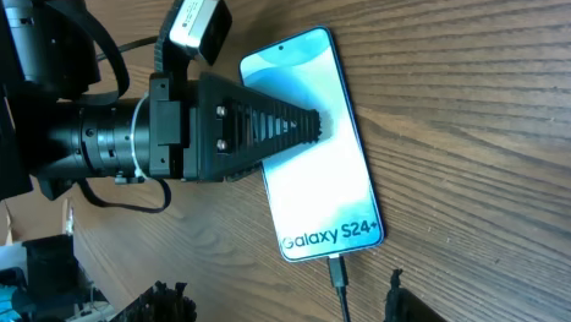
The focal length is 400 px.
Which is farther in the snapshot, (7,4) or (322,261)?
(322,261)

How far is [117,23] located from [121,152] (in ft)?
1.237

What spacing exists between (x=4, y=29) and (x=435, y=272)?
0.300 metres

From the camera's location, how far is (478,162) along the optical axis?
221 mm

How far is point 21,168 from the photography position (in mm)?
242

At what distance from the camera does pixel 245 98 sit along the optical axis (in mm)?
252

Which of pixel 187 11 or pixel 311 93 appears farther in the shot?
pixel 311 93

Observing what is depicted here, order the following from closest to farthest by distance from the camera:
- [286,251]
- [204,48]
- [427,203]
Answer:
[427,203] → [204,48] → [286,251]

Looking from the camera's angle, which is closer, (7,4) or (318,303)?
(7,4)

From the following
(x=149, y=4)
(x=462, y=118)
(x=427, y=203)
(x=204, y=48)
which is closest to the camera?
(x=462, y=118)

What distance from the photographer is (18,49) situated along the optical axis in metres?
0.241

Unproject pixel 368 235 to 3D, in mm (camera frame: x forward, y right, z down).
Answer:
(270, 57, 51)

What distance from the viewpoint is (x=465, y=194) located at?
0.228 meters

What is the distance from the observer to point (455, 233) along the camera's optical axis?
234 millimetres

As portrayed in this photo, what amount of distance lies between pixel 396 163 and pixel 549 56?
0.335 ft

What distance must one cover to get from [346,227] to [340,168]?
4.1 cm

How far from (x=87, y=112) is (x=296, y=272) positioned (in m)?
0.204

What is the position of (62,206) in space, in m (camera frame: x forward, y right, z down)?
(0.780, -0.437, 0.089)

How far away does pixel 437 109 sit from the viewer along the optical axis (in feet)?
0.772

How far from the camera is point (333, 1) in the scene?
28.3 centimetres

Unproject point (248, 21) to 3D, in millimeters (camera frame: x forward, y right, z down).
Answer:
(353, -32, -124)

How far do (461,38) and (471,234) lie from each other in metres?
0.112

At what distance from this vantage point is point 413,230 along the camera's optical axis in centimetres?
25.4
